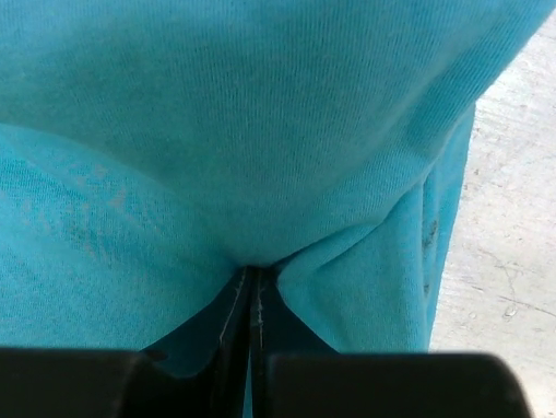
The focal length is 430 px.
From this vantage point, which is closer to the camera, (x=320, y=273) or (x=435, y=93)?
(x=435, y=93)

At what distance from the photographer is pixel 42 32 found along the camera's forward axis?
0.102 meters

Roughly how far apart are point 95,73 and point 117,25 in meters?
0.013

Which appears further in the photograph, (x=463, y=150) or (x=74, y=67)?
(x=463, y=150)

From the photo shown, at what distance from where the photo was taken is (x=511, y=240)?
144mm

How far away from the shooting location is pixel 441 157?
12.8cm

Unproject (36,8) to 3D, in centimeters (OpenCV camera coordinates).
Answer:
(-5.7, -4.7, 10.2)

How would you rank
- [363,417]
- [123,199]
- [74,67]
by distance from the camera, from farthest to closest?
[123,199]
[74,67]
[363,417]

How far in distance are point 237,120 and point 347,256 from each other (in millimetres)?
53

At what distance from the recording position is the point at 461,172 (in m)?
0.138

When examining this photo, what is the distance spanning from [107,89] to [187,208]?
0.039 metres

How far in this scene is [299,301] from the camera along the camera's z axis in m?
0.139

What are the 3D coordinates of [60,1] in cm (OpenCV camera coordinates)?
(-5.1, -4.8, 10.1)

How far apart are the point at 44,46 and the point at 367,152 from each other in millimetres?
84

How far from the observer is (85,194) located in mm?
127

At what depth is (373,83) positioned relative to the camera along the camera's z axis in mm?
105

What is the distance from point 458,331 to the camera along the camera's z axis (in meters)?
0.153

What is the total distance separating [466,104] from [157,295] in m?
0.108

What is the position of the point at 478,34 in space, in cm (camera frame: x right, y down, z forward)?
(4.8, -4.2, 10.5)

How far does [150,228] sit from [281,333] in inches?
2.35

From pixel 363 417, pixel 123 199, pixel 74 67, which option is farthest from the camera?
pixel 123 199

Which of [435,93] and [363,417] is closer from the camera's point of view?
[363,417]

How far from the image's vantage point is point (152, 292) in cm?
13.9
